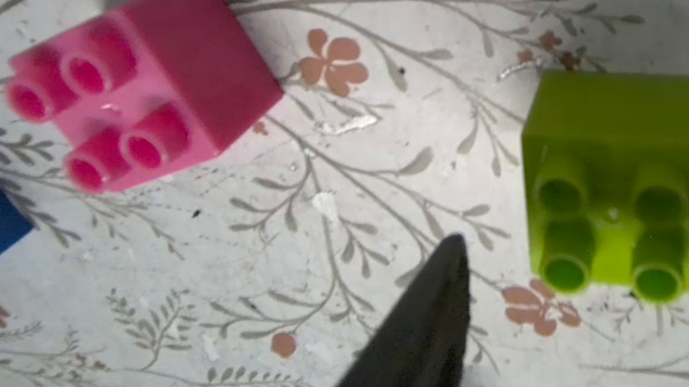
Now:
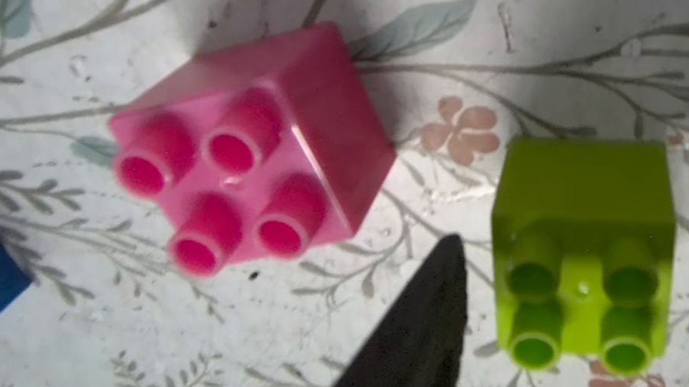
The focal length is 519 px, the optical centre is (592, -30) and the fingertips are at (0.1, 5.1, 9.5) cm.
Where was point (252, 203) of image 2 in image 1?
[125, 126]
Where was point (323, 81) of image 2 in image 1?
[176, 15]
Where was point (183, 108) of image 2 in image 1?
[56, 43]
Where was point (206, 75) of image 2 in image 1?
[91, 20]
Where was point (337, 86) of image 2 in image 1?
[202, 23]
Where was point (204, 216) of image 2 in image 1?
[96, 142]
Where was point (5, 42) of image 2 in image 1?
out of view
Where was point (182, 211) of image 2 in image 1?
[79, 138]
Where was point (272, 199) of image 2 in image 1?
[139, 121]
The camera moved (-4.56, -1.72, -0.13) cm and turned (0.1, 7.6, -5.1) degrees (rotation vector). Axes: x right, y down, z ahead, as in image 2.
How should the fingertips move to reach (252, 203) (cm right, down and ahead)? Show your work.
In image 1: (125, 126)
Lens distortion: small
Corrected for the turn = (125, 126) rotated by (-0.1, -7.6, 5.1) degrees = (-33, 98)
Parallax in x = -33 - 252 = -285 px
Pixels from centre = -33 - 592 = -625 px
Depth = (focal length * move right - pixels from centre * move ahead) / parallax = (519 * (-4.56) - (-625) * (-0.13)) / (-285) = (-2366.64 - 81.25) / (-285) = -2447.89 / (-285) = 8.6 cm
Right of the camera: about -5.6 cm
Down from the camera: about 3.6 cm
Offset = (right, down, depth) - fingertips = (-5.6, 3.6, 8.6) - (0.1, 5.1, 9.5) = (-5.7, -1.5, -0.9) cm
Between the fingers? no
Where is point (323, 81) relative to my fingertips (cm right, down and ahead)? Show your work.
In image 1: (176, 15)
Lens distortion: small
Corrected for the turn = (176, 15) rotated by (-0.1, -7.6, 5.1) degrees = (46, -24)
Parallax in x = 46 - 323 = -277 px
Pixels from centre = 46 - 592 = -546 px
Depth = (focal length * move right - pixels from centre * move ahead) / parallax = (519 * (-4.56) - (-546) * (-0.13)) / (-277) = (-2366.64 - 70.98) / (-277) = -2437.62 / (-277) = 8.8 cm
Right of the camera = (x - centre x) * depth / focal length = (323 - 592) * 8.8 / 519 = -4.6 cm
Down from the camera = (y - centre y) * depth / focal length = (81 - (-30)) * 8.8 / 519 = 1.9 cm
Offset = (right, down, depth) - fingertips = (-4.6, 1.9, 8.8) - (0.1, 5.1, 9.5) = (-4.7, -3.2, -0.7) cm
Between the fingers? no
